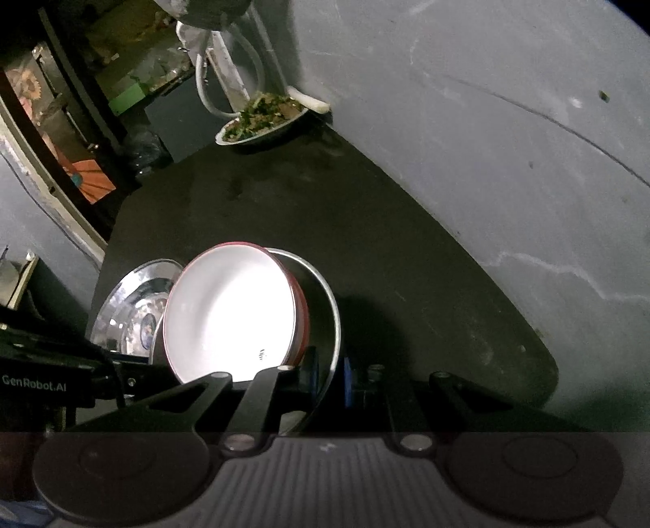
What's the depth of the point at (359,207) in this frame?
12.1 in
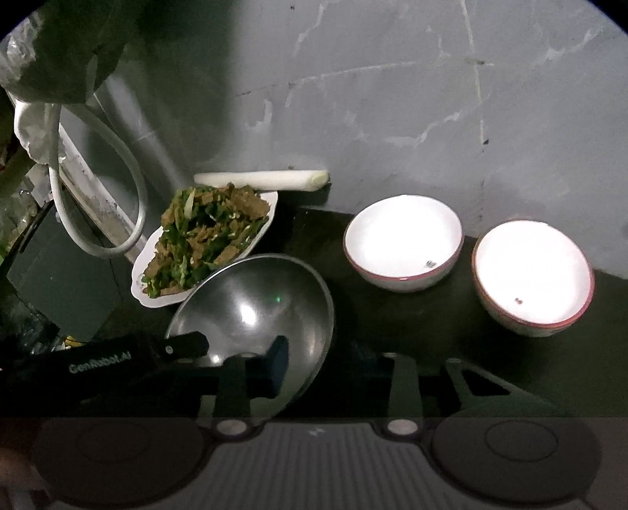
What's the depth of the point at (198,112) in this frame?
10.9 in
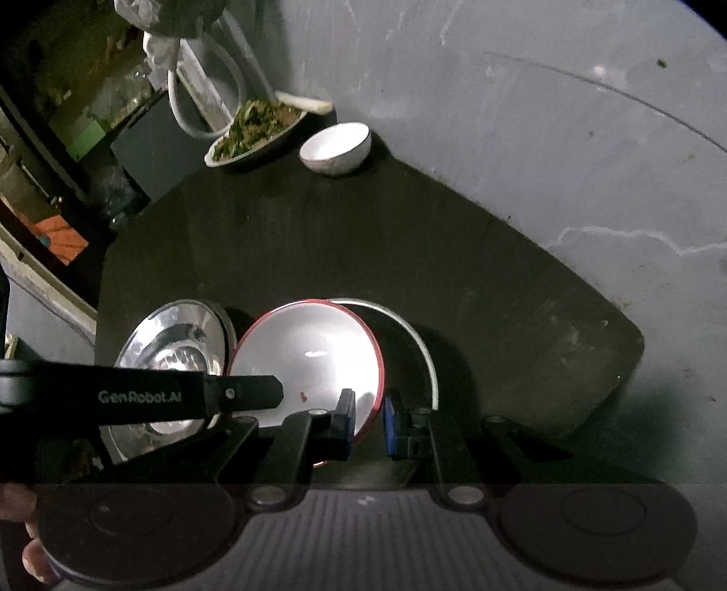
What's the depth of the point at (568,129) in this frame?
5.6 in
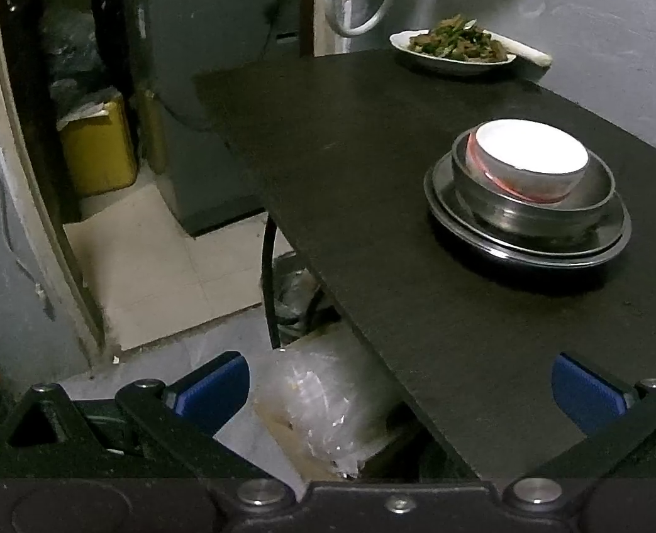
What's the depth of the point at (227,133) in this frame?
18.6 in
